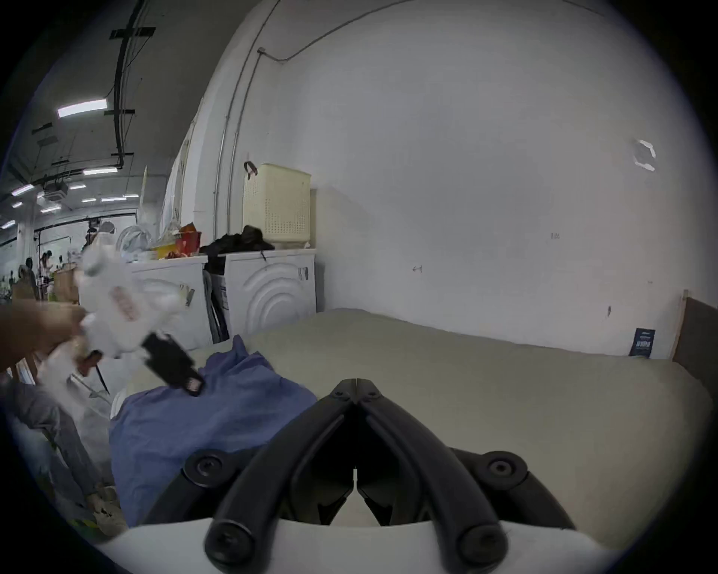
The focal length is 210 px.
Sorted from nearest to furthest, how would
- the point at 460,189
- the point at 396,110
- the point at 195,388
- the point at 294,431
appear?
1. the point at 294,431
2. the point at 195,388
3. the point at 460,189
4. the point at 396,110

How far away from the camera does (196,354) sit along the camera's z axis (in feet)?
1.90

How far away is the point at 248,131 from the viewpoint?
1.43 meters

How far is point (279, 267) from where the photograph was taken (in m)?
1.03

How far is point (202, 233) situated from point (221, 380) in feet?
4.68

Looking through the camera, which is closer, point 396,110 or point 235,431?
point 235,431

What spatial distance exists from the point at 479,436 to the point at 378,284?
36.26 inches

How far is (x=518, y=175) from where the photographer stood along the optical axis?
66.5 centimetres

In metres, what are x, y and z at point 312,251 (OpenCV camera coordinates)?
(-0.274, -0.212, 1.226)

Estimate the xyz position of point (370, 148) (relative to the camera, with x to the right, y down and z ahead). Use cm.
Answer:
(6.5, -80.5, 105.8)

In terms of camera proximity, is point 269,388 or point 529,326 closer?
point 269,388

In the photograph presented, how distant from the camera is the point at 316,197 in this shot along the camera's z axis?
1.33 metres

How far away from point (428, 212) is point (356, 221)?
42.3cm

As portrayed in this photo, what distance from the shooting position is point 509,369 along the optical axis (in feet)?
1.75

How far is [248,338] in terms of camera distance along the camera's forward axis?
73.3 centimetres

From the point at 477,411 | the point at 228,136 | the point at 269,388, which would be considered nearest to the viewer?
the point at 477,411

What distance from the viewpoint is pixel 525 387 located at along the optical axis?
0.43 meters

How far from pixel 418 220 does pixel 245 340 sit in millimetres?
932

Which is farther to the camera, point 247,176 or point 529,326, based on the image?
point 247,176

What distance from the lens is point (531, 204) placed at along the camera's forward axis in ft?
2.16

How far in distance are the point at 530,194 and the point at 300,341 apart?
1.12 m

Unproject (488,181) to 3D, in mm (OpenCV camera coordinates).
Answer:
(573, -467, 751)

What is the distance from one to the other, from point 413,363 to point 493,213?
70.9 centimetres
